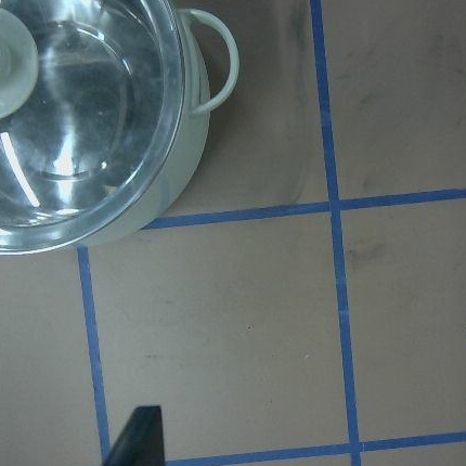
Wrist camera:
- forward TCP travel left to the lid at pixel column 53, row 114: 0.25 meters
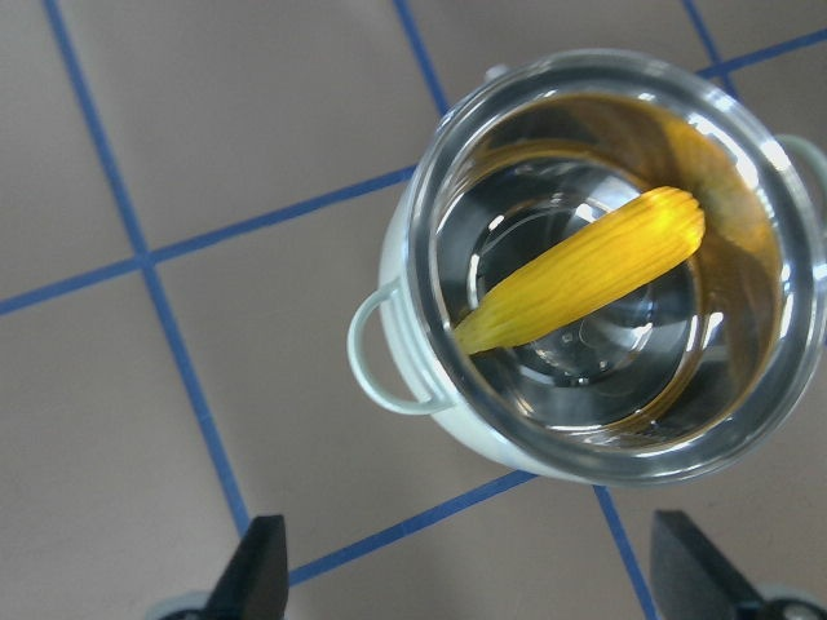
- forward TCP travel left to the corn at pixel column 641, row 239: 0.20 meters
